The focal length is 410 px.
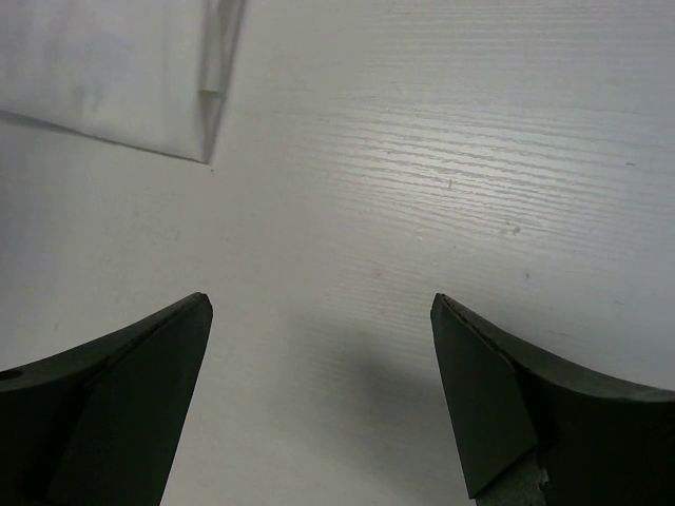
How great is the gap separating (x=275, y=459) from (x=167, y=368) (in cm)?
16.9

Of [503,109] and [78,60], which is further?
[78,60]

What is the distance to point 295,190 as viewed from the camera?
0.24 m

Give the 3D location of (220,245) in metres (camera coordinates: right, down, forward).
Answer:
(-0.075, -0.009, 0.264)

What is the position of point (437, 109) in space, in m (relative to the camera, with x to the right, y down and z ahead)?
(0.052, -0.079, 0.215)

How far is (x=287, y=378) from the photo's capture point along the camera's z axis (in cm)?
25.0

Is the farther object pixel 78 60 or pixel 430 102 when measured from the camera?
pixel 78 60

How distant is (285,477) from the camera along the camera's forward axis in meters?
0.25

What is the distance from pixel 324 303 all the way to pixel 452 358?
122 mm

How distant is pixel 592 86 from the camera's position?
7.48 inches

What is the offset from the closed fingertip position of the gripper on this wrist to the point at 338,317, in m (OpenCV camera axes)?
(0.006, 0.017, 0.088)

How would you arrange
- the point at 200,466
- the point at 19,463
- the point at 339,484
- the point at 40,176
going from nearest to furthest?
the point at 19,463 → the point at 339,484 → the point at 200,466 → the point at 40,176

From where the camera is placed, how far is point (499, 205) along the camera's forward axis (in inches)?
8.10

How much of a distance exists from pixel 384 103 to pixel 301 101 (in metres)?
0.05

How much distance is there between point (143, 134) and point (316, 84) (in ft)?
0.43

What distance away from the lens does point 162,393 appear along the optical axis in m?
0.11

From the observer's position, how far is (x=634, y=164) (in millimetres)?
185

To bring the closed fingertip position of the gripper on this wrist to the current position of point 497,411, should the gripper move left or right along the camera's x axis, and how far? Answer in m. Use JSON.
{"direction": "right", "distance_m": 0.042}

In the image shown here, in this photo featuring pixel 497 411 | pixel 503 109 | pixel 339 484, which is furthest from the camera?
pixel 339 484

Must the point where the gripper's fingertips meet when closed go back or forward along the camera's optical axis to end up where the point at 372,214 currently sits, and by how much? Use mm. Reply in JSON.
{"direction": "forward", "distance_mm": 79}

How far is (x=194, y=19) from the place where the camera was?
267mm

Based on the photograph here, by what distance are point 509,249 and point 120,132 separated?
0.27 metres

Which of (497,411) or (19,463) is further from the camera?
(497,411)

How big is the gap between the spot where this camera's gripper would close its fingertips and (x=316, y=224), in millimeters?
99

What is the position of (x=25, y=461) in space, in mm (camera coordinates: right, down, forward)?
(-49, 31, 64)

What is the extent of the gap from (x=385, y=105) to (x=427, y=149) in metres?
0.03

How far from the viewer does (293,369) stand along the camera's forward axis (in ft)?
0.81
